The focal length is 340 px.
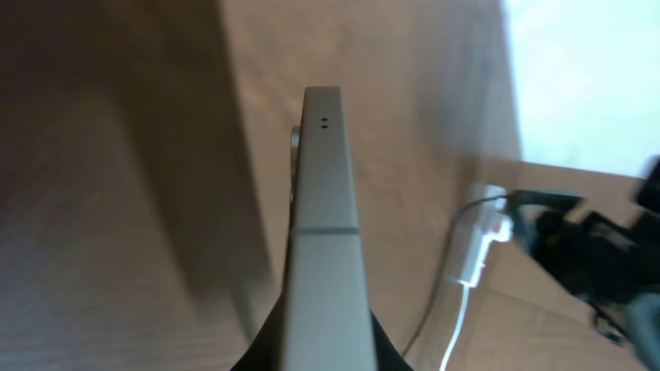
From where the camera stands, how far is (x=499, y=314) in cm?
94.9

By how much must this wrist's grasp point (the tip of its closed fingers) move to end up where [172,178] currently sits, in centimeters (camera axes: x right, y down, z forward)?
(-6.7, -3.7, 4.7)

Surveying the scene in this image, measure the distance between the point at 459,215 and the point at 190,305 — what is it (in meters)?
0.483

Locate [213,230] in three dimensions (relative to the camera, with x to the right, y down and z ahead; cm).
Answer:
(-5.9, 2.2, 16.5)

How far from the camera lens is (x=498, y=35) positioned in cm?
51.3

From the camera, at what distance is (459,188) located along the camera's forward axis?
1.701 feet

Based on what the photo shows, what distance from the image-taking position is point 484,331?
0.952 meters

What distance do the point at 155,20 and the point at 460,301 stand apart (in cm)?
75.0

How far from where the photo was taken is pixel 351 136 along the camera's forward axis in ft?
0.806

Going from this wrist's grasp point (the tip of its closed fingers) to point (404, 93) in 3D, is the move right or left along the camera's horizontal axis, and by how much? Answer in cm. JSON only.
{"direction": "right", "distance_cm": 6.6}

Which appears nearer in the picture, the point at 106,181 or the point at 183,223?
the point at 106,181

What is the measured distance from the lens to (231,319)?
0.617 ft

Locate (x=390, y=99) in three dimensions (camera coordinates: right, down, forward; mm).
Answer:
(48, -73, 281)

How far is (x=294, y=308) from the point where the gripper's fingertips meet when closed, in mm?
33

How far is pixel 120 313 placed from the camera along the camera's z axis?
136 mm

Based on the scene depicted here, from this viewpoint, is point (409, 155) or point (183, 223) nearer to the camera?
point (183, 223)

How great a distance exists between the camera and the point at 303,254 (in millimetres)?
73

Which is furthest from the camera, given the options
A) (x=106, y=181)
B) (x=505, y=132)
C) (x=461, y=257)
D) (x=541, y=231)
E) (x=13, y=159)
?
(x=505, y=132)

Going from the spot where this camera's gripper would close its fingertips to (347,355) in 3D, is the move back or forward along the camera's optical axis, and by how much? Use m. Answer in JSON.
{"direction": "back", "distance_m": 0.038}

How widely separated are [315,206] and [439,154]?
0.357 m

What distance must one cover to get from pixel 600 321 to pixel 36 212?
0.351 meters

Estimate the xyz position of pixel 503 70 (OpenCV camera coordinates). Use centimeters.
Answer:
(30.7, -20.7, 59.7)

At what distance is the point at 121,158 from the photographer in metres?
0.124

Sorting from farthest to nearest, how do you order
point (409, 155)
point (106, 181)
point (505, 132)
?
point (505, 132)
point (409, 155)
point (106, 181)

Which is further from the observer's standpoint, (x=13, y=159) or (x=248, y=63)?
(x=248, y=63)

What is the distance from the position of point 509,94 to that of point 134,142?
28.86 inches

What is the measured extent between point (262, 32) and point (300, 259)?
132mm
